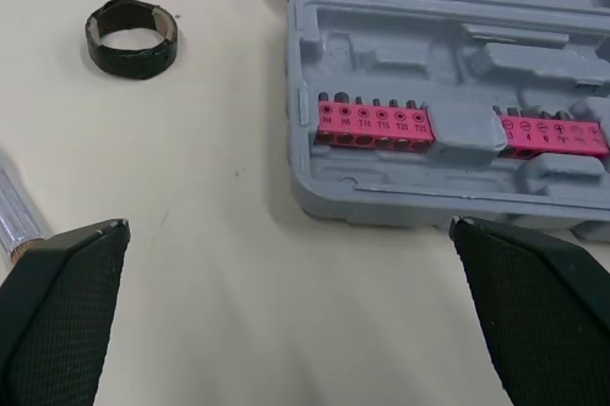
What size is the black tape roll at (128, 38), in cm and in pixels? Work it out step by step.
Physical span ≈ 4.2 cm
Opposite edges: (84, 29), (177, 48)
Apparent span = sqrt((177 - 84)^2 + (48 - 29)^2) = 95 px
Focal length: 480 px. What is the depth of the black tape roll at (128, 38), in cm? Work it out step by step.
Distance = focal length * physical span / apparent span = 480 * 4.2 / 95 = 21.2 cm
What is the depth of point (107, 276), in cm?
9.0
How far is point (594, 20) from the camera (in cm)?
24.6
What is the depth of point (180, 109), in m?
0.21
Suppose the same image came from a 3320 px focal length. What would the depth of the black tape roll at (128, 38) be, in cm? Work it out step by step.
Distance = focal length * physical span / apparent span = 3320 * 4.2 / 95 = 146.8 cm
